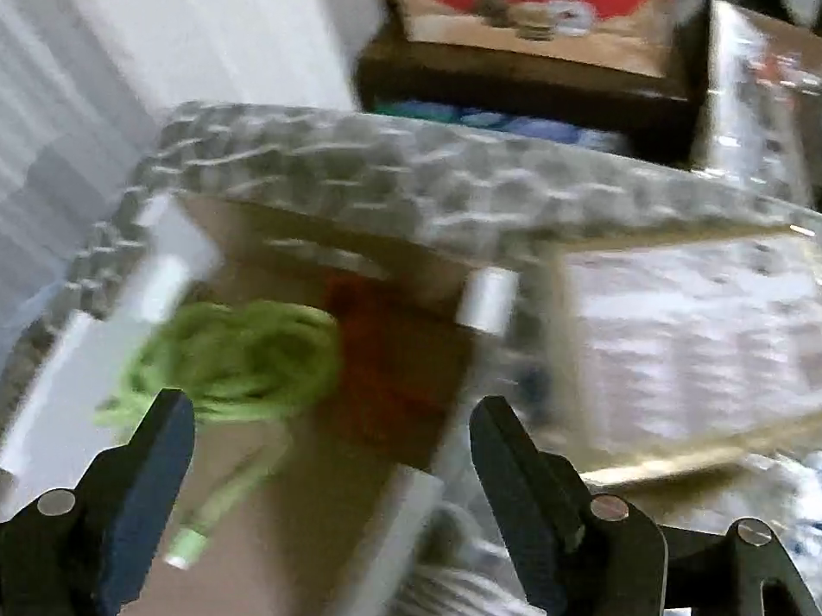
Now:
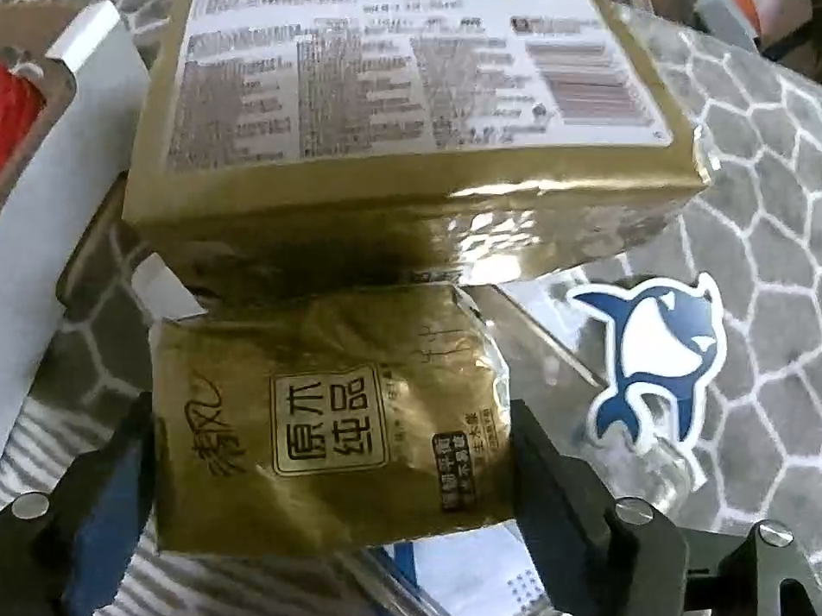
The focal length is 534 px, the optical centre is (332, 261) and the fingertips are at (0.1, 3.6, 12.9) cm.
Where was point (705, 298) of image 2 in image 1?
out of view
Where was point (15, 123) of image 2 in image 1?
[378, 330]
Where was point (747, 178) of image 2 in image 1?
out of view
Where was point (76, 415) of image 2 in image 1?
[453, 569]
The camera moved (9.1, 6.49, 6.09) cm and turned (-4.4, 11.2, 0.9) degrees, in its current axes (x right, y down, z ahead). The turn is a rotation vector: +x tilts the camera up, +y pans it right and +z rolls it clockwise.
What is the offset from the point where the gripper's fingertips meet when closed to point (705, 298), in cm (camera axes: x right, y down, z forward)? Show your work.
Match in image 1: out of view, so can't triangulate
Estimated depth ~ 13.5 cm
Right of the camera ~ 11.5 cm
Down from the camera ~ 1.1 cm
Offset = (right, down, depth) - fingertips = (11.5, 1.1, 13.5) - (0.1, 3.6, 12.9) = (11.4, -2.5, 0.6) cm
Between the fingers? no
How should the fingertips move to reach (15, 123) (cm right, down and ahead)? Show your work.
Match in image 1: (378, 330)
Lens distortion: too large to triangulate
Estimated depth ~ 16.3 cm
Right of the camera ~ -11.4 cm
Down from the camera ~ -5.0 cm
Offset = (right, down, depth) - fingertips = (-11.4, -5.0, 16.3) - (0.1, 3.6, 12.9) = (-11.5, -8.6, 3.4) cm
Between the fingers? no
